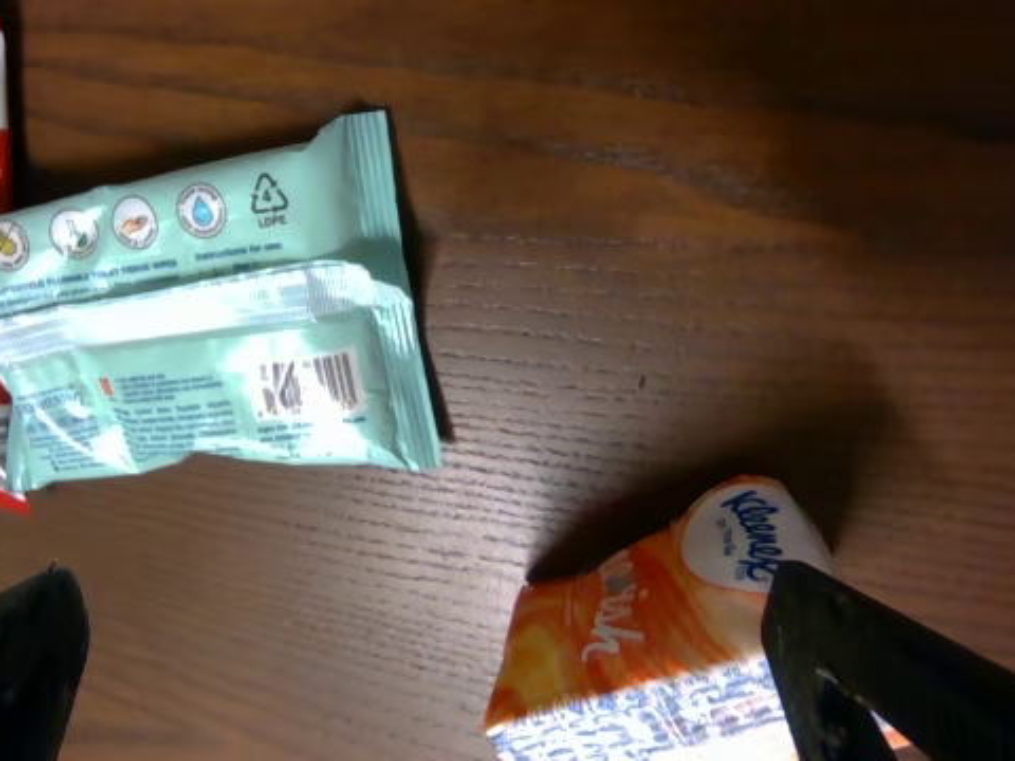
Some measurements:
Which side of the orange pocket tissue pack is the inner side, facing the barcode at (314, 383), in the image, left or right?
left

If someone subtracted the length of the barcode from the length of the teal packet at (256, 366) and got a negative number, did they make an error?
yes

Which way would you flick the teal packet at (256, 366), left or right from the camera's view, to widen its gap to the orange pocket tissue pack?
left

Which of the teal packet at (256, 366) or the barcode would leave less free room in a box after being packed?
the teal packet

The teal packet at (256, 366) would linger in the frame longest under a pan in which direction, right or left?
left

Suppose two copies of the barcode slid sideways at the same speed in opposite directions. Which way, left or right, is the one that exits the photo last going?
right

